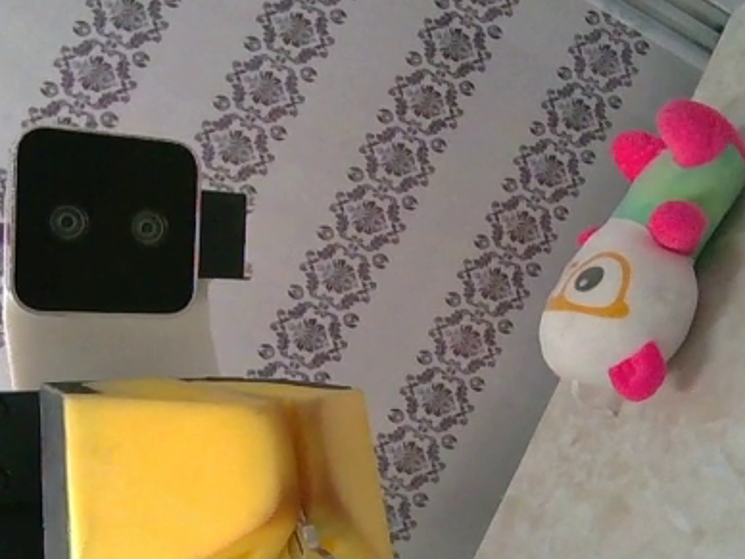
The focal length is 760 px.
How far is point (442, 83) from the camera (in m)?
0.69
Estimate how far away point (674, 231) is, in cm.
46.3
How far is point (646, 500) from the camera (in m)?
0.45
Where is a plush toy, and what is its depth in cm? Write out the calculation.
Position in the image: (623, 304)
Edges: (590, 382), (704, 107)
Apparent size = sqrt((704 - 590)^2 + (382 - 107)^2) = 298 px
Real size: about 18.8 cm
Distance from the camera = focal length * real size / apparent size = 760 * 18.8 / 298 = 47.9 cm
